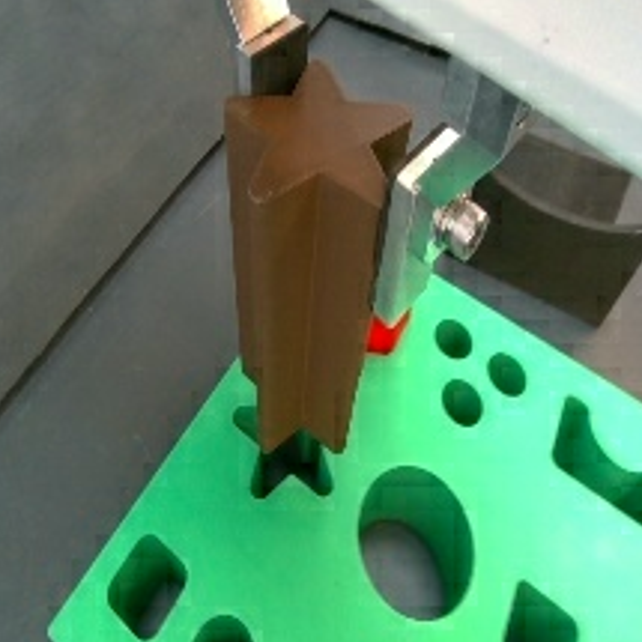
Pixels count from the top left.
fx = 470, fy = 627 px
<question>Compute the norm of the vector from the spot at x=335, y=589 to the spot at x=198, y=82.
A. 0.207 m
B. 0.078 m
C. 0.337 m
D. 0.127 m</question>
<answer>C</answer>
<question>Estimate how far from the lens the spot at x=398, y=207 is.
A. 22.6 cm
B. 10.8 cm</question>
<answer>B</answer>
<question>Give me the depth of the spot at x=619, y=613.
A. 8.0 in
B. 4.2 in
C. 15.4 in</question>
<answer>A</answer>
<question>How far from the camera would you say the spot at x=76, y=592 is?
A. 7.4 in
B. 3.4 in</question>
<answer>A</answer>
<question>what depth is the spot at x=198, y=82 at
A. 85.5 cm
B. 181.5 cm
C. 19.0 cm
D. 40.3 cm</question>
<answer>D</answer>
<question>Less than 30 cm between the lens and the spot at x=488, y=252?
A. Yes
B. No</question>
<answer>B</answer>
